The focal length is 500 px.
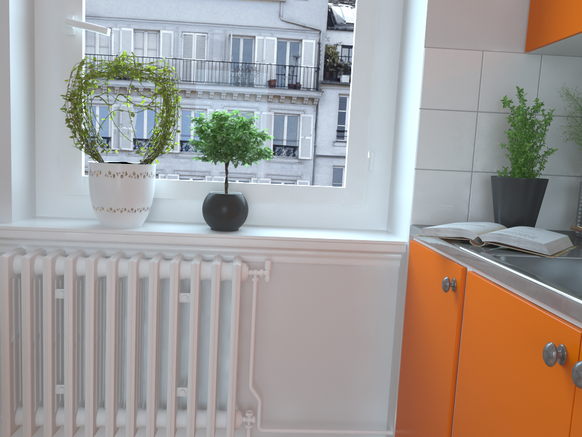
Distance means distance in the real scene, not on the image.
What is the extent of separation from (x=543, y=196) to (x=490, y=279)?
0.47 metres

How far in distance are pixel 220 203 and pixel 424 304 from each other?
2.29ft

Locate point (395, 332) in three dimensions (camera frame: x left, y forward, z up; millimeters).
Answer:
(-409, 1717, -408)

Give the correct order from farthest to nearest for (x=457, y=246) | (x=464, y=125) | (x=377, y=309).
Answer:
(x=377, y=309) → (x=464, y=125) → (x=457, y=246)

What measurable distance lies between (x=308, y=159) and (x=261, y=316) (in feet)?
1.91

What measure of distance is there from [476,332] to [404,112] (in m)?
0.85

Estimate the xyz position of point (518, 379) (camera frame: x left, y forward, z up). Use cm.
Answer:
(-45, 94, -31)

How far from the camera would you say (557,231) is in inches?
63.2

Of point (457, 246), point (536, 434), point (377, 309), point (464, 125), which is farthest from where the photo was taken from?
point (377, 309)

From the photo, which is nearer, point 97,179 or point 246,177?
point 97,179

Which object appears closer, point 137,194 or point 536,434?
point 536,434

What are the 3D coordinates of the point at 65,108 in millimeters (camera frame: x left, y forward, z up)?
(660, 1582, 328)

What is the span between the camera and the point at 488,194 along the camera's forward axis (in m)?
1.61

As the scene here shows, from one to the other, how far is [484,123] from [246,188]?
0.82 metres

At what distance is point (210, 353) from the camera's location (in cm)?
158

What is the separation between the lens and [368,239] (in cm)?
164

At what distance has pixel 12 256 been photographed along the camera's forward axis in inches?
60.8

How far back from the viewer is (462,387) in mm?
1179

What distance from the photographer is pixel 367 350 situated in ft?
5.72

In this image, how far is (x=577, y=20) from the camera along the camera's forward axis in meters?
1.31

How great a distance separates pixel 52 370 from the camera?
1563 mm

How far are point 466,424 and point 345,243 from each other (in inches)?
25.6

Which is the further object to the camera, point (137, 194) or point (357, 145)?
point (357, 145)
